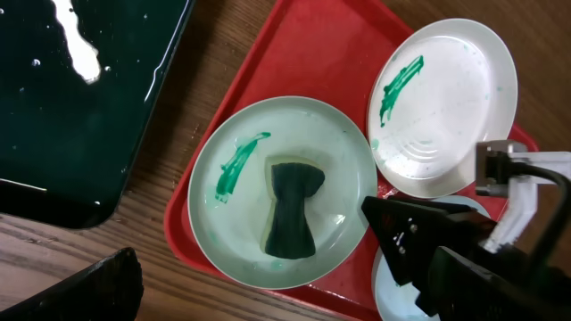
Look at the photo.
farther target (the point at (x=486, y=286), the point at (x=352, y=230)) - The point at (x=352, y=230)
farther target (the point at (x=487, y=206), the point at (x=223, y=50)) - The point at (x=487, y=206)
farther target (the point at (x=37, y=140), the point at (x=369, y=144)) - The point at (x=369, y=144)
camera-to-point at (x=268, y=274) distance - 11.1 in
